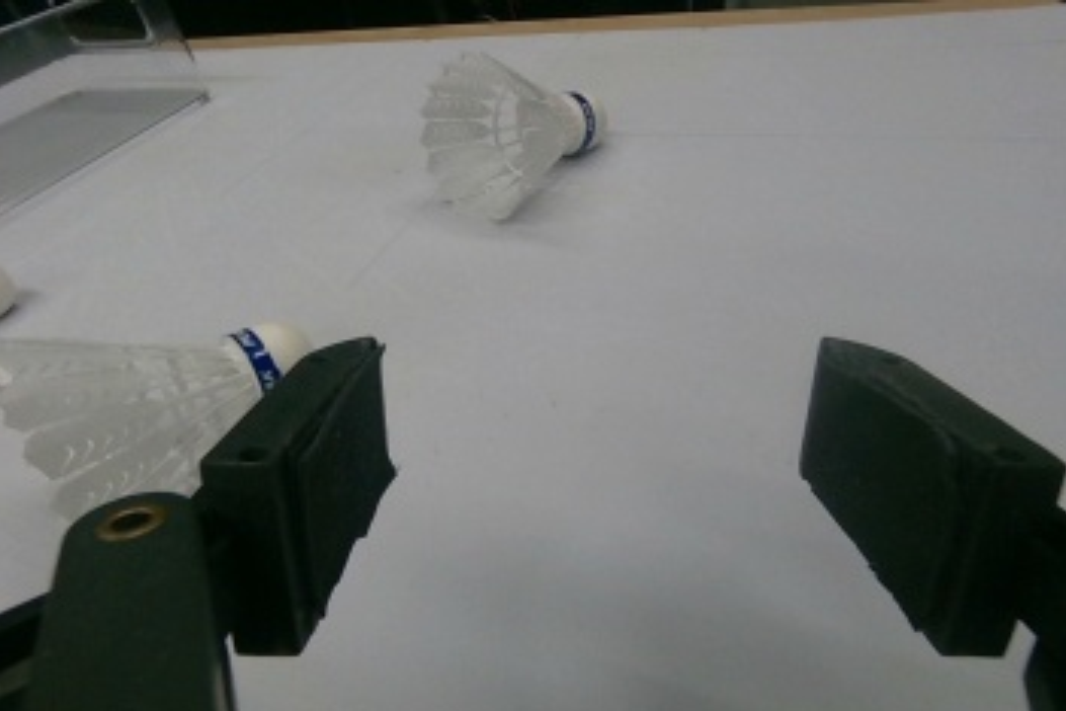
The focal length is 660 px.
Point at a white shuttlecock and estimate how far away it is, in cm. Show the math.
Position in the image: (505, 129)
Opposite edges: (476, 211), (528, 81)
Size in the image = sqrt((528 - 476)^2 + (211 - 81)^2) = 140 px
True size ≈ 5.5 cm
Distance = focal length * true size / size in the image = 660 * 5.5 / 140 = 25.9 cm
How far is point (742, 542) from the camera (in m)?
0.15
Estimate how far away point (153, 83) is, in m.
0.44
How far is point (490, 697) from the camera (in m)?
0.13
